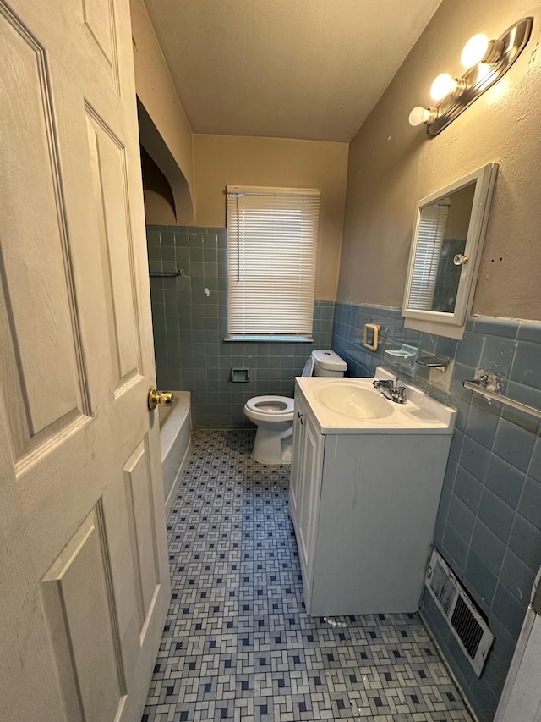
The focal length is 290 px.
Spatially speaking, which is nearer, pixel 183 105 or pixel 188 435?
pixel 183 105

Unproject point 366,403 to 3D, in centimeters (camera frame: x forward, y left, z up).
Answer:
(145, -49, -21)

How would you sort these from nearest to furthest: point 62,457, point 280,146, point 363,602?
point 62,457 < point 363,602 < point 280,146

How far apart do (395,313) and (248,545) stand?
1449mm

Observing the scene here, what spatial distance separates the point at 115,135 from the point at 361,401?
1.38 m

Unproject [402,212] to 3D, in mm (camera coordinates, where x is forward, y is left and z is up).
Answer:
(1447, -671, 755)

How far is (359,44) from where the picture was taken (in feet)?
4.46

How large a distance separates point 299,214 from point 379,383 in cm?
164

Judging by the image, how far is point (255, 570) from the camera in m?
1.38

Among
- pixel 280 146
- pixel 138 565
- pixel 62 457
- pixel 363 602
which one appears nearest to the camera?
pixel 62 457

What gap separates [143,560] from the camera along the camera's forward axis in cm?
87

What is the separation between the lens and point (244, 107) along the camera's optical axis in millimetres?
1863

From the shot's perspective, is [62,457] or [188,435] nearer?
[62,457]

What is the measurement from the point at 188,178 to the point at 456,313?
2.05 meters

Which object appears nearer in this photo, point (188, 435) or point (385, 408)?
point (385, 408)

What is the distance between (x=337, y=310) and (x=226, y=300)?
0.96 m

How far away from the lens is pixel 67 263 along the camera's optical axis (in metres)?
0.49

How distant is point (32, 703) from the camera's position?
402 mm

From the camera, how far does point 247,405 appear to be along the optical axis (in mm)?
2248

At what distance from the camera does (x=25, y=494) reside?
397 millimetres

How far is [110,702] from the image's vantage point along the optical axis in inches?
26.0

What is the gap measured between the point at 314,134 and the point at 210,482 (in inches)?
105

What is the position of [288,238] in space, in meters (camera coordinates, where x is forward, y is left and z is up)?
(2.40, -0.15, 1.03)
